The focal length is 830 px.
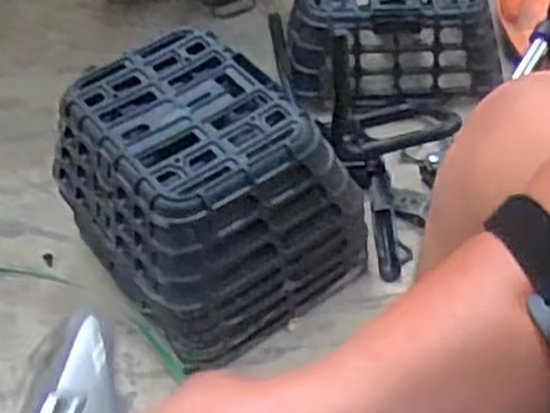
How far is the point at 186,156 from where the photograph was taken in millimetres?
870

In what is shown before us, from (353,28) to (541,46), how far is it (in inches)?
11.54

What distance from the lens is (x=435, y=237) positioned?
0.442 metres

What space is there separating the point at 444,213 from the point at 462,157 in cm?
3.0

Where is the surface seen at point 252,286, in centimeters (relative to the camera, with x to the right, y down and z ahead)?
(-2.3, 8.6, 89.2)

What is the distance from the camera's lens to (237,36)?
1441mm

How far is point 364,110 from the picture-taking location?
1.201 m

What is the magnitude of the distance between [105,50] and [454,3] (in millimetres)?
546

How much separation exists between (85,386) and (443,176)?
0.225 m

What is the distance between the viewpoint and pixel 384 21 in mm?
1180

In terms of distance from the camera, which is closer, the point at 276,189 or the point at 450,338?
the point at 450,338

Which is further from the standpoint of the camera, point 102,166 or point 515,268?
point 102,166

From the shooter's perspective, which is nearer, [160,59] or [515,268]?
[515,268]

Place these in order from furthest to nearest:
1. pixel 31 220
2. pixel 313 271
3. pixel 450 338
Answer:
pixel 31 220
pixel 313 271
pixel 450 338

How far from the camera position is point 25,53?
1422mm

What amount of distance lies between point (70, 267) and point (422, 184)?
1.525 ft

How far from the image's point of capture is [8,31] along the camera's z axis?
1462mm

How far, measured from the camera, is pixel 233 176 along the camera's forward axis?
0.837 meters

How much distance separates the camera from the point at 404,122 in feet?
3.922

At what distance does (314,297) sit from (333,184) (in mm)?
144

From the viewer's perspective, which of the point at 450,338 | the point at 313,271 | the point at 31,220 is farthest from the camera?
the point at 31,220

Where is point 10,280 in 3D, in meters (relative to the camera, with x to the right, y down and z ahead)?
(-0.315, 0.091, 1.035)

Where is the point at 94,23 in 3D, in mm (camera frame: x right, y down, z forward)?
(-286, -289, 1428)
